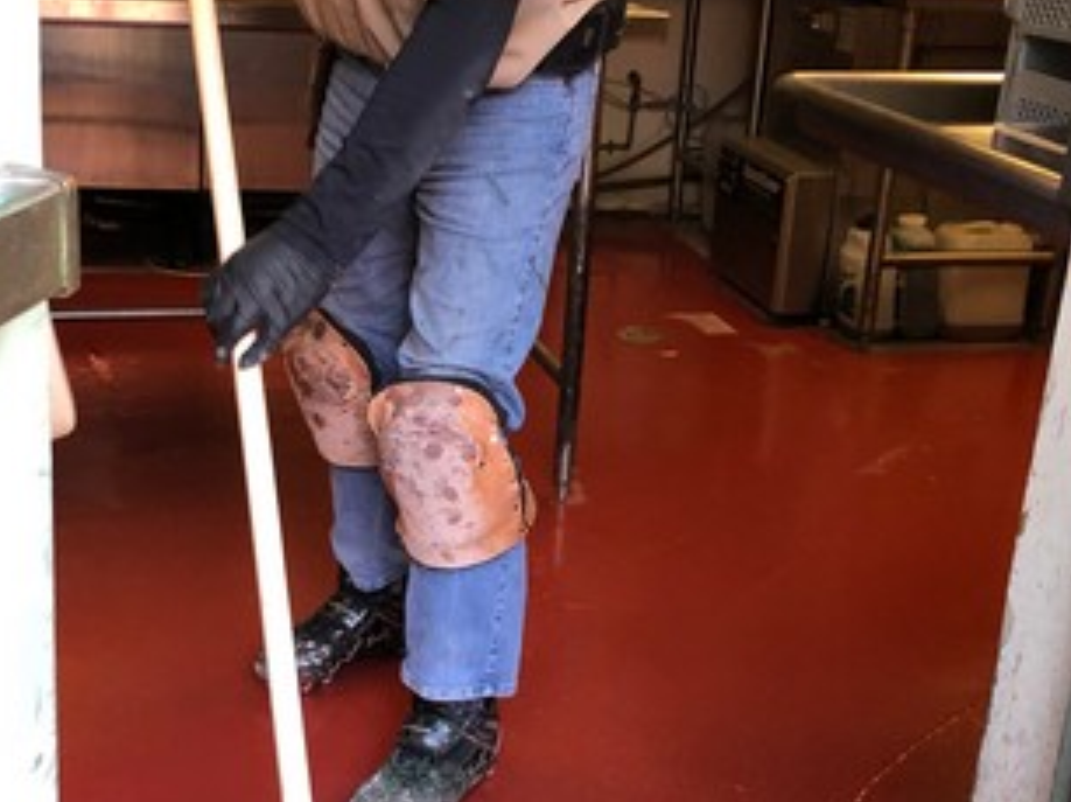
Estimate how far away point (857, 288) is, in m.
4.213
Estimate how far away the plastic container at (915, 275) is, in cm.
420.3
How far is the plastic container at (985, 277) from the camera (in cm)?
424.2
